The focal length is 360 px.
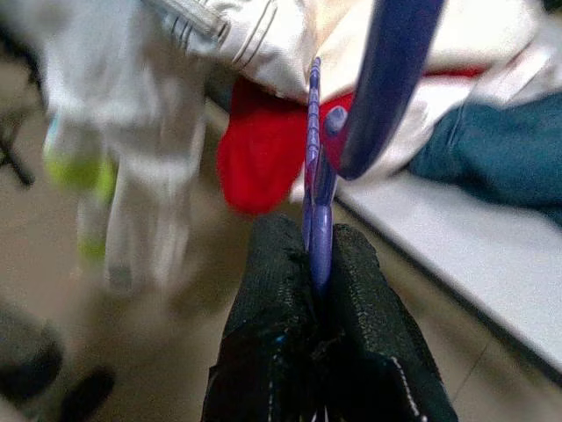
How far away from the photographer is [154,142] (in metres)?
0.31

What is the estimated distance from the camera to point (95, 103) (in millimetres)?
270

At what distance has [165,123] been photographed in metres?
0.29

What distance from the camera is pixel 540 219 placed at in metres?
0.28

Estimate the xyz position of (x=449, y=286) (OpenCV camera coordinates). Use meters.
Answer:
(0.105, 0.049, 0.225)

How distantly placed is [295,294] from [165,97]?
0.26m

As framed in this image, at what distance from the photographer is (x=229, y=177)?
0.26m

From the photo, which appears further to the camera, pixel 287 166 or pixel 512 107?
pixel 512 107

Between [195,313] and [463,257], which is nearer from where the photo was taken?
[463,257]

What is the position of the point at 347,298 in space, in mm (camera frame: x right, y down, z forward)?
(11, 16, 64)

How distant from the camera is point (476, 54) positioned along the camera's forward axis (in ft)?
1.11

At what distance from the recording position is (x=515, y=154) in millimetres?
268

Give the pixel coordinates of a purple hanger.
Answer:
(318, 189)

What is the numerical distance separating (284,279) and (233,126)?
0.22 metres

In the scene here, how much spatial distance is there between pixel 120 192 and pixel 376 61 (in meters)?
0.35

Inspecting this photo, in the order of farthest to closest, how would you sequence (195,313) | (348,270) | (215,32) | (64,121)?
(195,313), (64,121), (215,32), (348,270)

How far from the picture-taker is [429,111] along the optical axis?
297 mm

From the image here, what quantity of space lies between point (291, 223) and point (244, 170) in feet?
0.57
